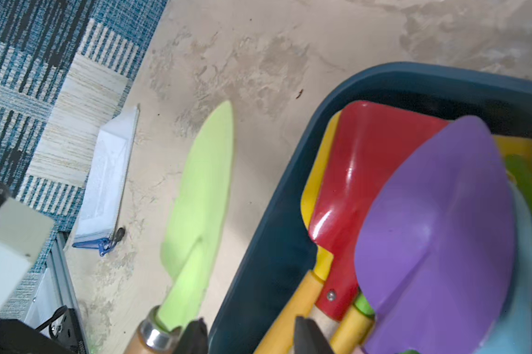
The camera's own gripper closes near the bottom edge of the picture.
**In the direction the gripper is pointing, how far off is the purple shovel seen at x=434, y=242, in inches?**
2.1 inches.

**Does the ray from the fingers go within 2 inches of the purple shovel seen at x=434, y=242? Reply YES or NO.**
NO.

